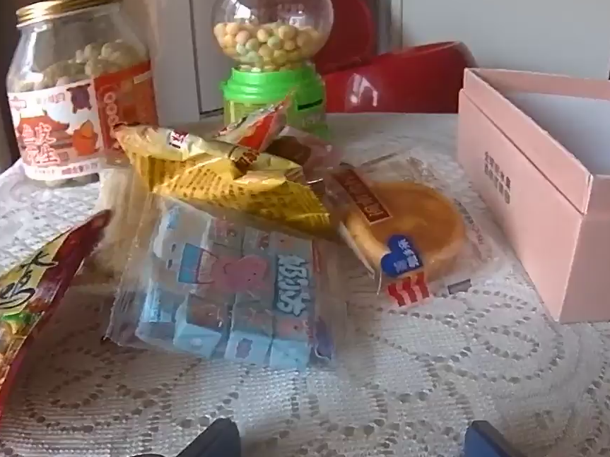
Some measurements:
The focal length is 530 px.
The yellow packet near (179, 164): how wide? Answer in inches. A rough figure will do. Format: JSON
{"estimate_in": 1}
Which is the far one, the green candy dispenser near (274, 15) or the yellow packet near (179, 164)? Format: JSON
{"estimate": "green candy dispenser"}
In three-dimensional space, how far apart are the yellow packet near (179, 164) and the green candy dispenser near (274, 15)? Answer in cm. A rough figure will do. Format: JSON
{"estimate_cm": 17}
